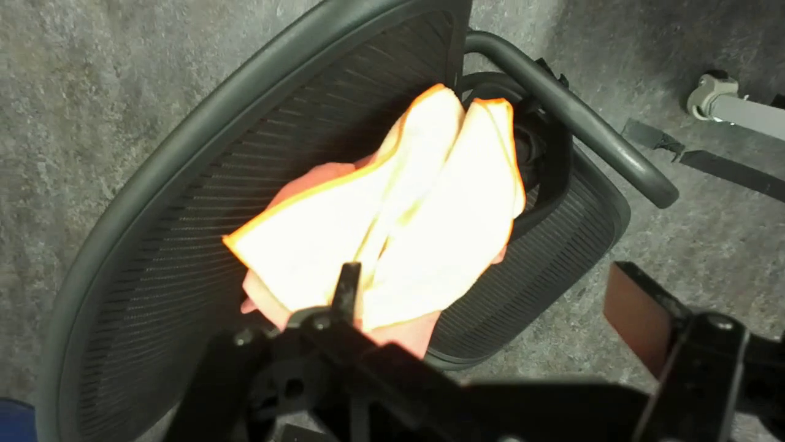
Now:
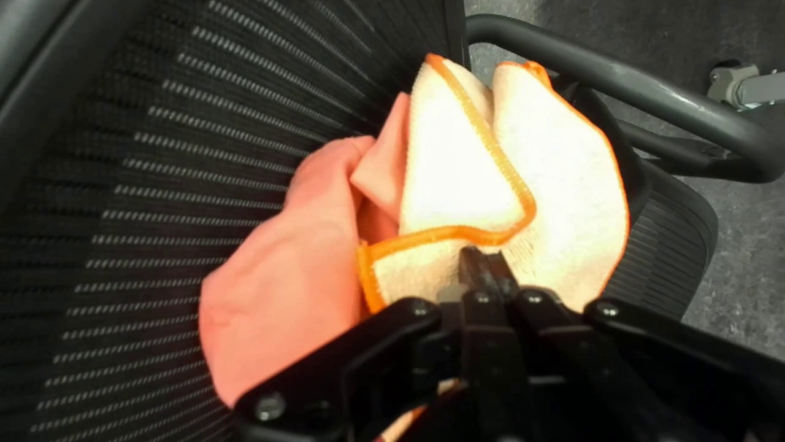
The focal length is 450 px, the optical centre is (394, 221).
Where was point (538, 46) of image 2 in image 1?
[519, 69]
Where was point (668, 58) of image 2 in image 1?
[670, 51]
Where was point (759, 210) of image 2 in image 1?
[690, 206]
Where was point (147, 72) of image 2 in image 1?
[257, 131]
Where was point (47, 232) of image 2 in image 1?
[191, 196]
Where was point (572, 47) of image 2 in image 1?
[544, 79]
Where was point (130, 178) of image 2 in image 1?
[233, 173]
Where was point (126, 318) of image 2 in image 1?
[209, 232]
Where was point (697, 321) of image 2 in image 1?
[606, 279]
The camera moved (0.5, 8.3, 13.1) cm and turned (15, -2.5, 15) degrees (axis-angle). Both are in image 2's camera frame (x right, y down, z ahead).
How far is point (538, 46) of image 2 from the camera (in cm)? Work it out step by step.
Match in image 1: (519, 69)
Lens distortion: small
Corrected for the turn = (519, 69) rotated by (-15, 2.5, -15) degrees = (505, 162)
Shift in y = 162 - 46 = 116 px
Pixels from centre = 162 - 221 = -59 px
Depth = (focal length * move down - pixels from centre * move ahead) / shift = (450 * 8.3 - (-59) * 13.1) / 116 = (3735 - (-772.9)) / 116 = 4507.9 / 116 = 38.9 cm
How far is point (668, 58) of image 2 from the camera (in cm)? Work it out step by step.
Match in image 1: (670, 51)
Lens distortion: small
Corrected for the turn = (670, 51) rotated by (-15, 2.5, -15) degrees = (638, 109)
Shift in y = 109 - 58 = 51 px
Pixels from centre = 109 - 221 = -112 px
Depth = (focal length * move down - pixels from centre * move ahead) / shift = (450 * 8.3 - (-112) * 13.1) / 51 = (3735 - (-1467.2)) / 51 = 5202.2 / 51 = 102.0 cm
